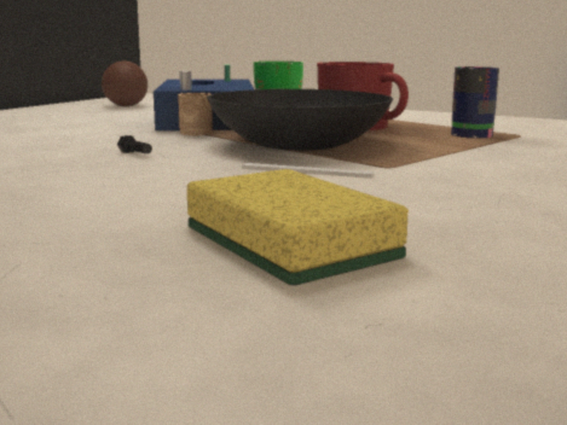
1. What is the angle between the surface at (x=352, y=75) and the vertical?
3°
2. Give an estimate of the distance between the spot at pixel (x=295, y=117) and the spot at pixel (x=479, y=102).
23.0 cm
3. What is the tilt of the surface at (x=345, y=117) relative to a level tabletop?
59°
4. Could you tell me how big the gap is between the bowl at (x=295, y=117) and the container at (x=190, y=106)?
2.0 cm
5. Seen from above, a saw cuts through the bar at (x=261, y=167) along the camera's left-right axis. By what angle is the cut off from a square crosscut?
72°
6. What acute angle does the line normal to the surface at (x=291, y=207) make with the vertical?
0°
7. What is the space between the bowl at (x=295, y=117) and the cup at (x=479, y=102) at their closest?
8.5 cm
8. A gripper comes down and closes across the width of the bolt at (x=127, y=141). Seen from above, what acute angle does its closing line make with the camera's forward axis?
45°
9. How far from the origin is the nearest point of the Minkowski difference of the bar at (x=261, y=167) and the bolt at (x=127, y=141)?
9.6 cm
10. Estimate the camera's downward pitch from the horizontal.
16°
